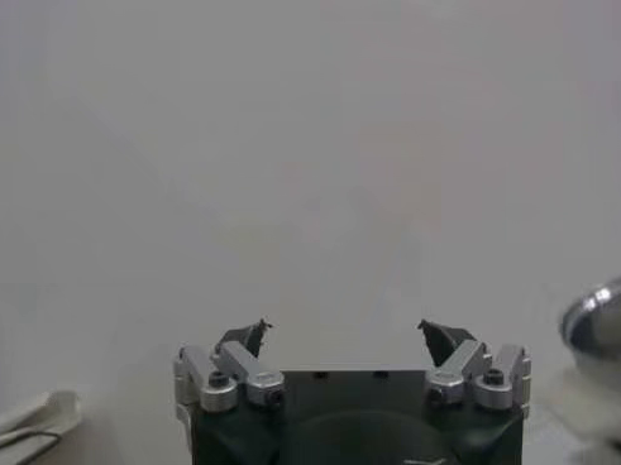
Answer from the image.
I'm checking: the spot at pixel (x=615, y=393) further than 20 inches from the camera? Yes or no?
Answer: No.
I'm checking: the spot at pixel (x=411, y=168) further than 10 inches from the camera? Yes or no?
Answer: Yes.
I'm checking: the spot at pixel (x=605, y=257) further than 10 inches from the camera? Yes or no?
Answer: Yes.
I'm checking: the spot at pixel (x=252, y=181) further than 40 inches from the camera? Yes or no?
Answer: No.
